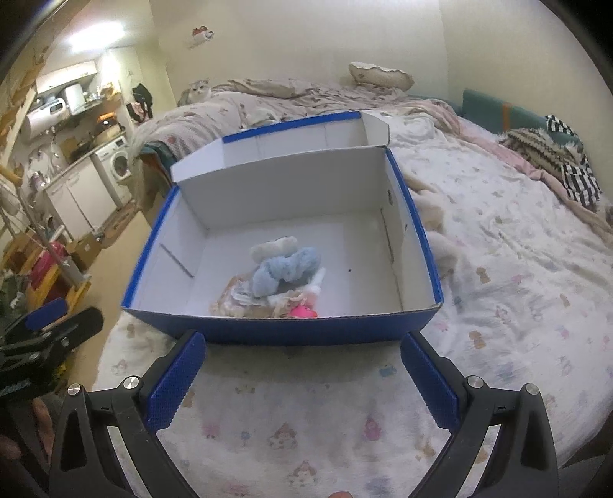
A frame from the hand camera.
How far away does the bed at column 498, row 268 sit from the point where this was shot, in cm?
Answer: It's about 27.8 centimetres away.
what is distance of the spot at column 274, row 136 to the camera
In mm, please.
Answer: I'd estimate 491 millimetres.
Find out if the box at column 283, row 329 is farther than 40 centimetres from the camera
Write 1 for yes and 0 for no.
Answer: 0
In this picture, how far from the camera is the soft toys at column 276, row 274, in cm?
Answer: The camera is 28.7 centimetres from the soft toys at column 276, row 274.
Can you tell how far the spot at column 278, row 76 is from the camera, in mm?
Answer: That's 1254 millimetres.
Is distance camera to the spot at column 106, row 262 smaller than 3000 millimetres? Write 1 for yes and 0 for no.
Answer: 1
